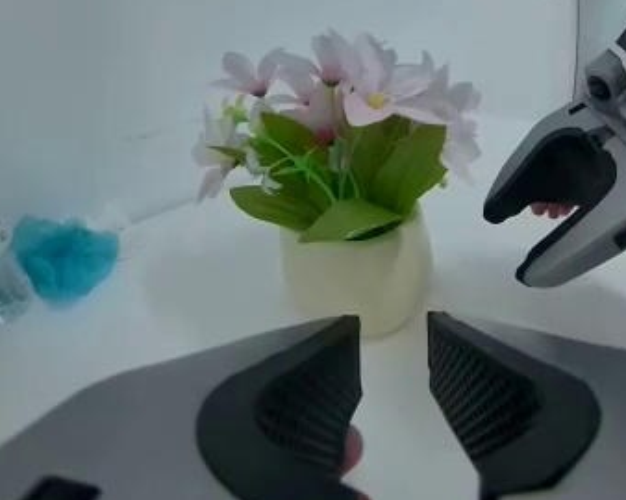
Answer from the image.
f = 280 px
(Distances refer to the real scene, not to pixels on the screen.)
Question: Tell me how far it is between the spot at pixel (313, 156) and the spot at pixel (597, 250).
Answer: 15.7 cm

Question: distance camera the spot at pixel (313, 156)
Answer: 14.8 cm

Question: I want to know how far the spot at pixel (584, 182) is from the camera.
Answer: 13.1 cm

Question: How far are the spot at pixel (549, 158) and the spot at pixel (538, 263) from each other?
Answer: 9.4 cm

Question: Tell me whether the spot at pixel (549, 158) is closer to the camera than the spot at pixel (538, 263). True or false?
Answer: false

